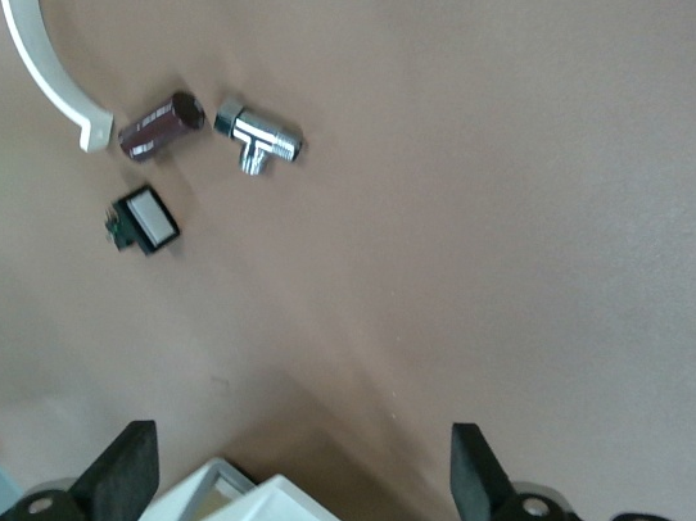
farther one between point (197, 412) and point (231, 44)	point (197, 412)
point (306, 139) range from camera	0.341 meters
depth at point (329, 302)	0.401 meters
point (465, 103) distance from viewpoint	0.299 meters
point (529, 214) camera depth	0.319 meters
real distance point (306, 139) to point (637, 77)	0.198 meters
point (637, 77) range from camera	0.267 meters
point (197, 412) / point (231, 44) distance	0.376 meters
